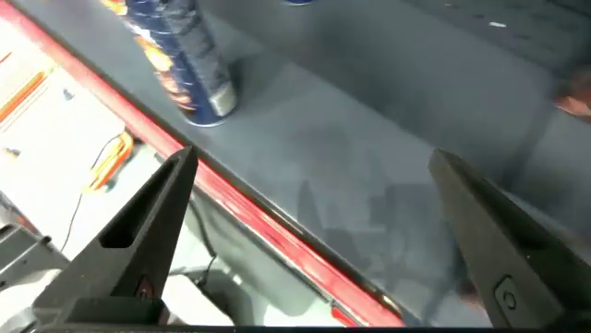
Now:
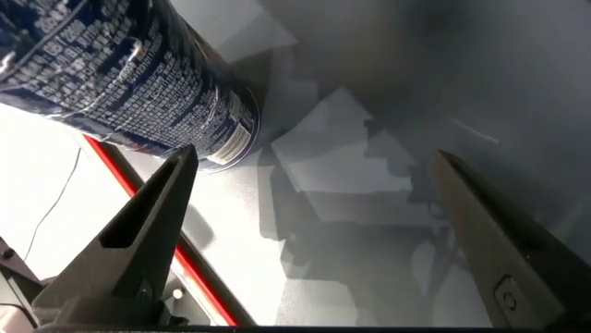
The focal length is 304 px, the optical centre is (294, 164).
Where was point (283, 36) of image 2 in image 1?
[240, 33]
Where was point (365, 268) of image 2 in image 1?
[308, 143]
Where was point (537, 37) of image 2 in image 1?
[383, 13]
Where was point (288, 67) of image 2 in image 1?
[246, 48]
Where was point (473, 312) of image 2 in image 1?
[376, 155]
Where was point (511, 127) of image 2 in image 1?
[378, 57]
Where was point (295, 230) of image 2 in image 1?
[262, 130]
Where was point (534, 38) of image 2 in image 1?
[381, 14]
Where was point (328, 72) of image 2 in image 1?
[269, 47]
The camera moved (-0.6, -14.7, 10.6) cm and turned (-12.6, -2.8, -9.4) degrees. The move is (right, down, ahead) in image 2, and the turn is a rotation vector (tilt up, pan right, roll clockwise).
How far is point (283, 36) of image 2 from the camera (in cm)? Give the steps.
In image 1: (240, 33)
Lens distortion: small
Without the rotation = (240, 33) rotated by (12.6, 2.8, 9.4) degrees = (280, -62)
Disparity in y = -62 − 36 = -98 px
Pixels from centre = -62 − 164 = -226 px
Depth = (focal length × move down − pixels from centre × move ahead) ÷ disparity = (304 × (-14.7) − (-226) × 10.6) ÷ (-98) = (-4468.8 − (-2395.6)) ÷ (-98) = -2073.2 ÷ (-98) = 21.2 cm
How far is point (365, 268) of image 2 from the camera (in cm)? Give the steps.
In image 1: (308, 143)
Lens distortion: small
Without the rotation = (308, 143) rotated by (12.6, 2.8, 9.4) degrees = (333, 78)
Disparity in y = 78 − 268 = -190 px
Pixels from centre = 78 − 164 = -86 px
Depth = (focal length × move down − pixels from centre × move ahead) ÷ disparity = (304 × (-14.7) − (-86) × 10.6) ÷ (-190) = (-4468.8 − (-911.6)) ÷ (-190) = -3557.2 ÷ (-190) = 18.7 cm
